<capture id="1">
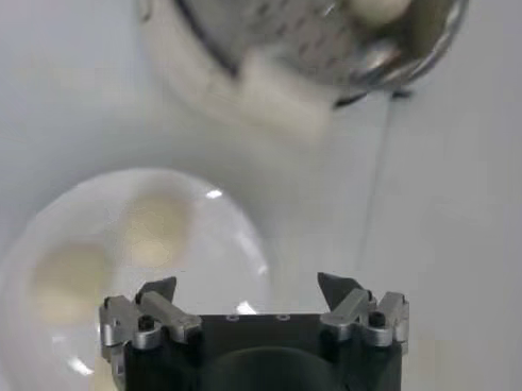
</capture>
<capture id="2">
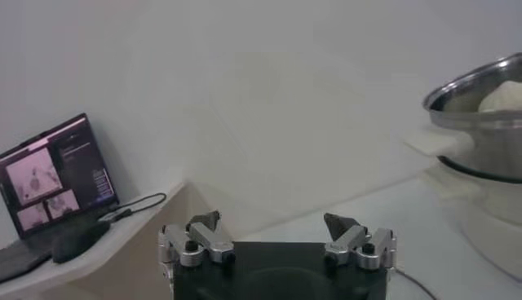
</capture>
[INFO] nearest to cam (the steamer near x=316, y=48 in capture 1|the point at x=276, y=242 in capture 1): steamer near x=316, y=48 in capture 1
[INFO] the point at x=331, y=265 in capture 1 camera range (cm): 53.0
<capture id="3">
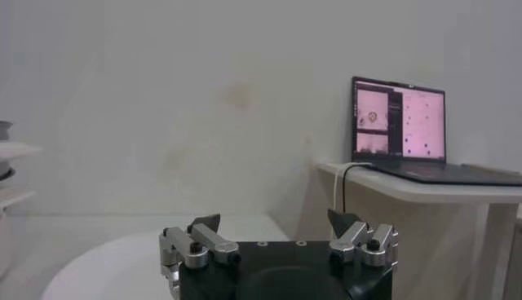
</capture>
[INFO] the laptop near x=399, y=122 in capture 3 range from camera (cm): 82.8
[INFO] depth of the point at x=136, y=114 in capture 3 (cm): 64.3
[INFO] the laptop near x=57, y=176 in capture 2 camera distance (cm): 72.5
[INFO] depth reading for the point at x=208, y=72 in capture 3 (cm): 68.2
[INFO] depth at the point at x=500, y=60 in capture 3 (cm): 97.4
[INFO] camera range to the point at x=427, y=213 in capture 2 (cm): 49.0
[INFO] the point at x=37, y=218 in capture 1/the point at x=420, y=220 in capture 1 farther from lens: point at x=420, y=220 in capture 1
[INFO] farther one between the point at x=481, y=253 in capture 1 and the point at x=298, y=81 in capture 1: point at x=481, y=253 in capture 1
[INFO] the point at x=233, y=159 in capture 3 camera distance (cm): 71.9
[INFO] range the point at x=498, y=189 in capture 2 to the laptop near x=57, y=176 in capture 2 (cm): 92.2
